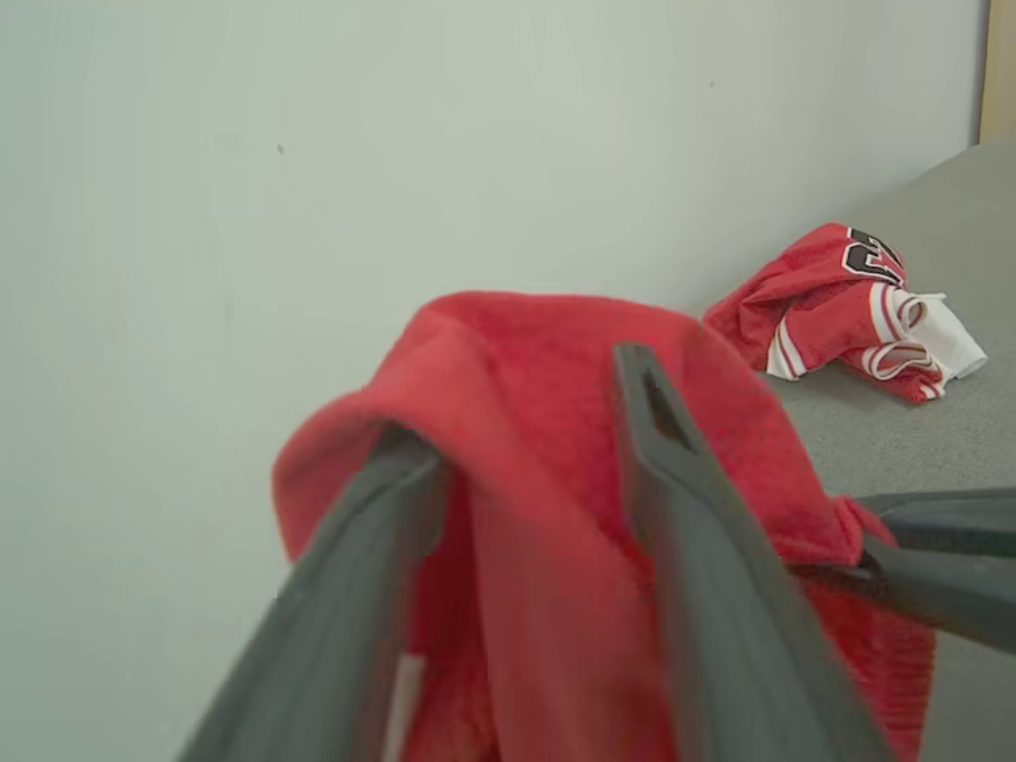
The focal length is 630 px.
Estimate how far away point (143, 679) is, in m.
0.536
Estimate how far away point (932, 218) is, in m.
0.777
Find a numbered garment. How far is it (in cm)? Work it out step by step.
Location: (824, 309)
Edge pixels: (773, 261), (921, 401)
Size in pixels = sqrt((921 - 773)^2 + (401 - 261)^2) = 204 px
Physical size: about 15.7 cm
Distance = focal length * physical size / size in pixels = 630 * 15.7 / 204 = 48.5 cm
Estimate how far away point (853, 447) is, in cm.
44.9
